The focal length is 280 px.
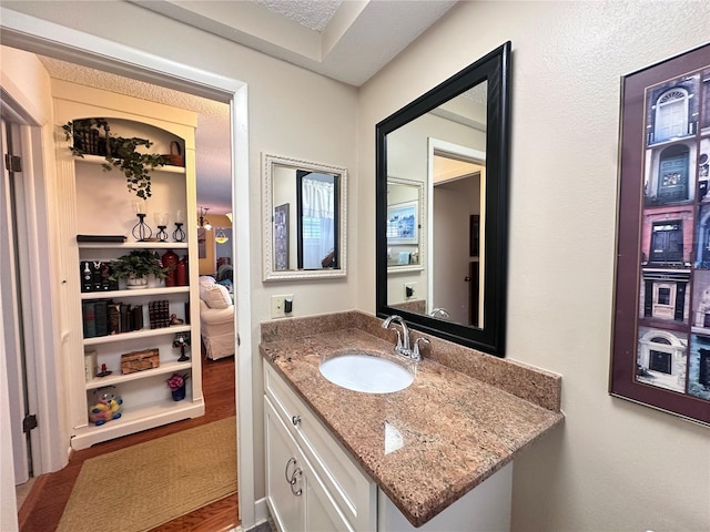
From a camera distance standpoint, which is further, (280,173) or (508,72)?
(280,173)

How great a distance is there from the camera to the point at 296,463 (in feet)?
3.38

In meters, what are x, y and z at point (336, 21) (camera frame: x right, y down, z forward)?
(-0.08, -1.08, 1.26)

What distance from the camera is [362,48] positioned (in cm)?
131

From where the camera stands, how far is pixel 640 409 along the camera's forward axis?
70 cm

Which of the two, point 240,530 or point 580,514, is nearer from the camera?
point 580,514

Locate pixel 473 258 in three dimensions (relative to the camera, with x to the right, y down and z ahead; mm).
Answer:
(454, -28, 1095)

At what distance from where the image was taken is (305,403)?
3.14 feet

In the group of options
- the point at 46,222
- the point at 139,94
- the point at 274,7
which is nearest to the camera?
the point at 274,7

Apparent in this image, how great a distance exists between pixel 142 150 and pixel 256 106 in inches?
57.0

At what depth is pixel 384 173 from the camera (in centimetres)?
147

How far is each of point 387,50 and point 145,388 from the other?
2871mm

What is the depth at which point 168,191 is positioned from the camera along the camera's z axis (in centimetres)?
229

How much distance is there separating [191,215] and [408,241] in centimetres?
181

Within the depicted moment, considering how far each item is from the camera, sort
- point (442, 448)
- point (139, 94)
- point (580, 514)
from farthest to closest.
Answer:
point (139, 94)
point (580, 514)
point (442, 448)

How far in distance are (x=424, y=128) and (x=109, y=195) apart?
226 centimetres

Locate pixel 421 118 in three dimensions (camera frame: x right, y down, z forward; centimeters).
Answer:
(30, -66, 128)

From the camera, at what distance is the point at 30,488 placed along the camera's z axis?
63.3 inches

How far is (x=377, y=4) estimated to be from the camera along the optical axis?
1.07m

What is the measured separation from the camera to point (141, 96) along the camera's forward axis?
2.04m

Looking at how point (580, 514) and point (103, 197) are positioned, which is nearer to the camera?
point (580, 514)

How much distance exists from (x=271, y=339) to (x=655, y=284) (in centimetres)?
142

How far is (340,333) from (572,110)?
1358 millimetres
